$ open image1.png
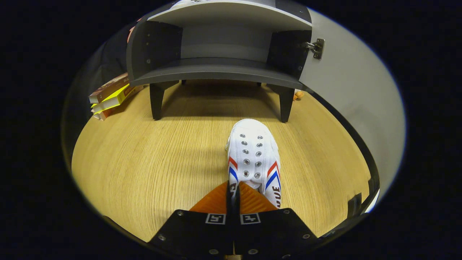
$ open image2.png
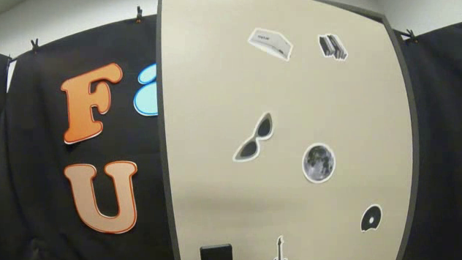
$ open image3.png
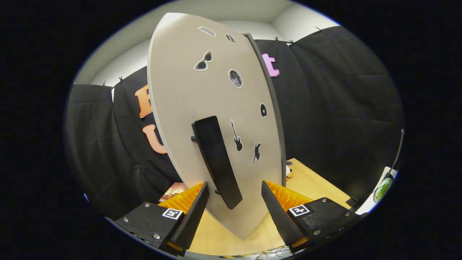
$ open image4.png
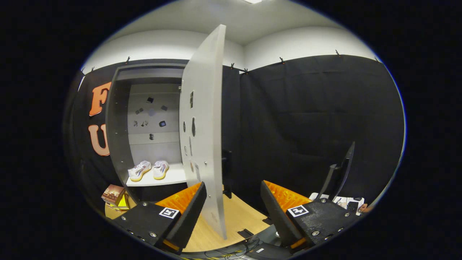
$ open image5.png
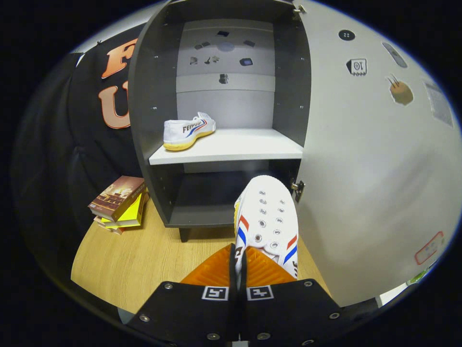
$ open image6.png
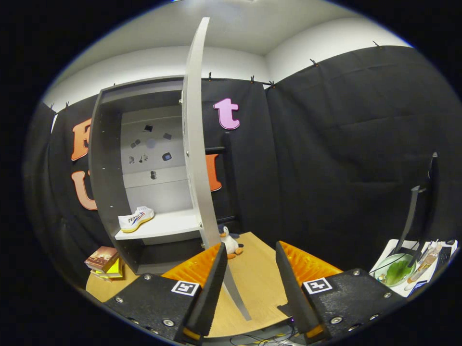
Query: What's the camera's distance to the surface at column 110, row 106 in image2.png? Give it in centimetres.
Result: 72.8 cm
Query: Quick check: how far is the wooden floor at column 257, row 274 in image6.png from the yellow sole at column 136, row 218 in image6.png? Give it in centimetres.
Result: 56.7 cm
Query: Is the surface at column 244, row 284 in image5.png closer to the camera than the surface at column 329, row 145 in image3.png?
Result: yes
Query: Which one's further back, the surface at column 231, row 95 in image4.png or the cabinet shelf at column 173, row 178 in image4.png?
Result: the surface at column 231, row 95 in image4.png
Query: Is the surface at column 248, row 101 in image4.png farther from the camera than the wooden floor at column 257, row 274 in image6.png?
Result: yes
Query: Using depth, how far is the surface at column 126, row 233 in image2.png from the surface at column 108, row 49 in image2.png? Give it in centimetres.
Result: 76.3 cm
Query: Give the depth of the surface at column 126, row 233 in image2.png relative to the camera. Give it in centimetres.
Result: 66.7 cm
